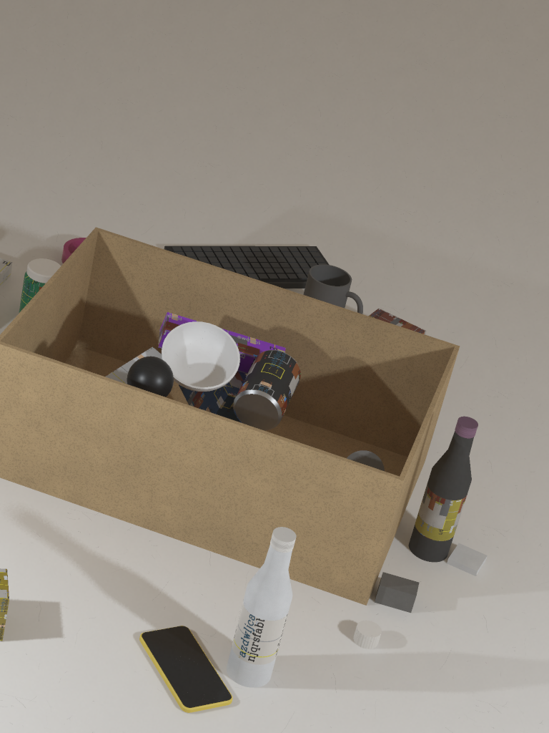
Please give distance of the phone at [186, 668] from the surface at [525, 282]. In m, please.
It comes to 1.39 m.

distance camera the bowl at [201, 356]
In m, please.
2.75 m from the camera.

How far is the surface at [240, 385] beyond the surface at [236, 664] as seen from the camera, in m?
It's 0.37 m deeper.

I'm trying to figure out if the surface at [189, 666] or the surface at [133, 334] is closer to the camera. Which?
the surface at [189, 666]

